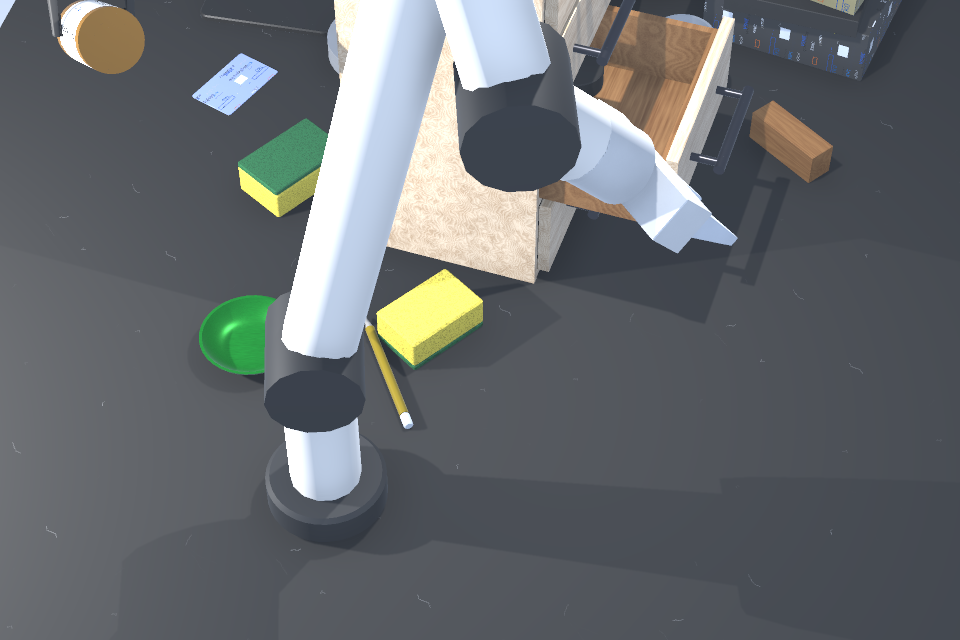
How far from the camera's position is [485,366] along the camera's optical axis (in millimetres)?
1958

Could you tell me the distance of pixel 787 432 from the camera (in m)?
1.91

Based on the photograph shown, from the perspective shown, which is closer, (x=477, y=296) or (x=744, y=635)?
(x=744, y=635)

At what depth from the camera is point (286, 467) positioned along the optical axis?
6.022 ft

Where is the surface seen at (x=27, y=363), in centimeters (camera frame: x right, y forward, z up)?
(-44.1, 196.1, -4.2)

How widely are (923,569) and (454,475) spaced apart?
0.43m

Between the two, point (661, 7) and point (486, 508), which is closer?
point (486, 508)

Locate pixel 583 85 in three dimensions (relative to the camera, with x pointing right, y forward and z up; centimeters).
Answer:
(10.4, 202.1, 23.6)

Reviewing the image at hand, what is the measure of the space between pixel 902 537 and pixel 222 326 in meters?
0.68

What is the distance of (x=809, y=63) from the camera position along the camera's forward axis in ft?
7.33

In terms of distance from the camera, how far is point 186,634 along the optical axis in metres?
1.76

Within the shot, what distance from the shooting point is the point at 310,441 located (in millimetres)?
1745

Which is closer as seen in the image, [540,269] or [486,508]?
[486,508]

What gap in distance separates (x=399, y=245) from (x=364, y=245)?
1.622 ft

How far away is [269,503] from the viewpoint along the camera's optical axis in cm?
183.5

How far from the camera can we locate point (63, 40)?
185.6 centimetres

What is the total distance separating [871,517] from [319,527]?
1.653 feet
